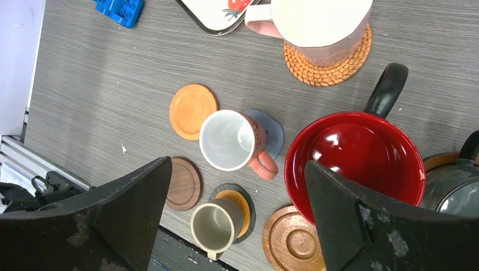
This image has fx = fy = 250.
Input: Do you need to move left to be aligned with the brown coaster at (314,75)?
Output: No.
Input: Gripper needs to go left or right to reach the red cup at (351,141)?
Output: Right!
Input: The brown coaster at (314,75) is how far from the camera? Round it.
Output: Roughly 12 inches.
